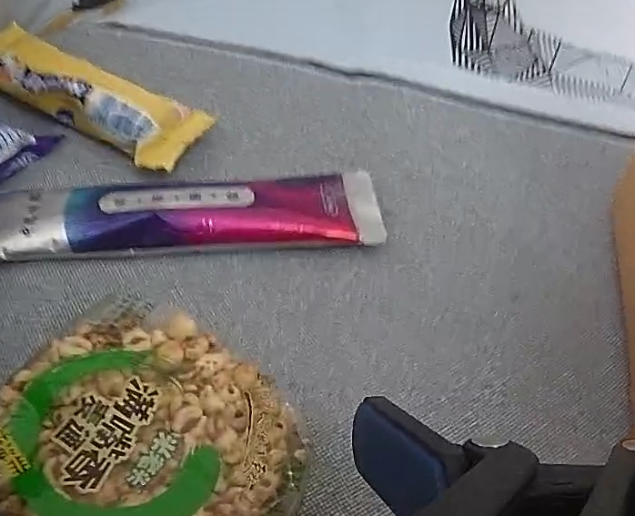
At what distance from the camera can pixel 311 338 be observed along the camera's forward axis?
8.74 inches

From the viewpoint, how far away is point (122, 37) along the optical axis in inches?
12.02

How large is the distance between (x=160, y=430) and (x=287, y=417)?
35 mm

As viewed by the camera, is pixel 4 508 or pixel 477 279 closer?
pixel 4 508

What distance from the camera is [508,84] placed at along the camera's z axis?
32.2 centimetres

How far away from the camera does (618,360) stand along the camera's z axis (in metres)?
0.228

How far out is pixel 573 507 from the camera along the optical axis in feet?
0.291

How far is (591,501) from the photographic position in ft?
0.261

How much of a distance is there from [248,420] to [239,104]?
15.9 cm

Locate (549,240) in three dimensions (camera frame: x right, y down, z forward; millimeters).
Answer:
(94, -6, 261)

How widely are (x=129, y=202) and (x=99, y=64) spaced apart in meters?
0.088

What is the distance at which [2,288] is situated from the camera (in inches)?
8.67

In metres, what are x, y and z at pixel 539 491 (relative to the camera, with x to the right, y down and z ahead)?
(0.033, 0.032, 0.089)

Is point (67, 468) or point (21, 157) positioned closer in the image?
point (67, 468)

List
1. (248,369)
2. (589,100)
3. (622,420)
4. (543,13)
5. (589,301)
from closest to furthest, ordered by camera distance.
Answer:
(248,369), (622,420), (589,301), (589,100), (543,13)

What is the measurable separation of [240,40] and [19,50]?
10.6 centimetres

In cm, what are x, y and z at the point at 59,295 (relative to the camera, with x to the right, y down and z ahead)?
(-8.8, 1.3, 22.2)

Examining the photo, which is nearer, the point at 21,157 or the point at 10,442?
the point at 10,442

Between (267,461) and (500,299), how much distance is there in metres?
0.112

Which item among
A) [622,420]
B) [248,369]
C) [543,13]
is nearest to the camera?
[248,369]

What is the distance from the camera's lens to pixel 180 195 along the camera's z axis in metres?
0.243

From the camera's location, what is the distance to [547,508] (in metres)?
0.089

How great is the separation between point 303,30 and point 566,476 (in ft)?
0.930
